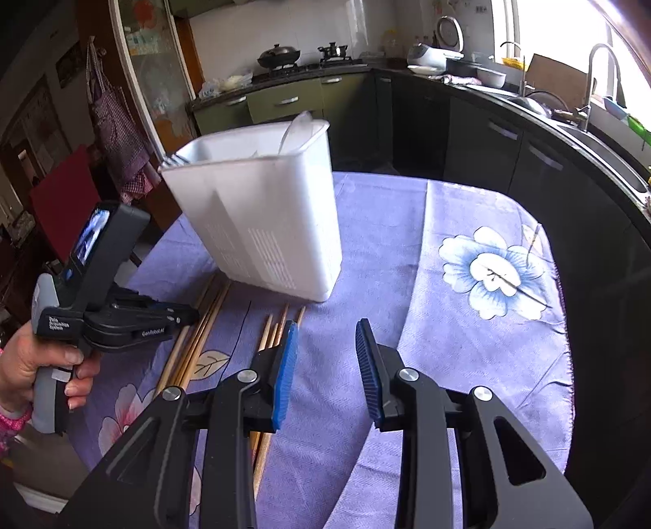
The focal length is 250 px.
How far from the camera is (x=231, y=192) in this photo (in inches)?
6.41

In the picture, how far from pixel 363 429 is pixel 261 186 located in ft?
0.63

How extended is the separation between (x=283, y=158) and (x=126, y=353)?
0.30 meters

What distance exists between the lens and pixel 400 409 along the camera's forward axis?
6.7 centimetres

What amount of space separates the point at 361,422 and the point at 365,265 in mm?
163

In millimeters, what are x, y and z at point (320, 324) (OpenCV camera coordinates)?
(-2, 53, 235)

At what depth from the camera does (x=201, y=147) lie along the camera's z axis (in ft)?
0.67

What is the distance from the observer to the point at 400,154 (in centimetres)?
145.2

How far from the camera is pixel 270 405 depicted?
69mm

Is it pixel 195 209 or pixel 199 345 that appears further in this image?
pixel 199 345

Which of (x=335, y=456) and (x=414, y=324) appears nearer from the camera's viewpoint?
(x=335, y=456)

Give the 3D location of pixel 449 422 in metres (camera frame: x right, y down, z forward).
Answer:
(0.042, 0.051, 0.064)

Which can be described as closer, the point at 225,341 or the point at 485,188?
the point at 225,341

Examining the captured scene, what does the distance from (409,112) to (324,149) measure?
51.86 inches

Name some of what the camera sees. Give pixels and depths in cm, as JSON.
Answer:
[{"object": "floral tablecloth", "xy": [447, 325], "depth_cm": 21.1}]

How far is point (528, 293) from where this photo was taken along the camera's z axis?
0.21 metres

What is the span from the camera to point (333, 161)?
6.028ft

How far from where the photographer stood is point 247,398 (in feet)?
0.23
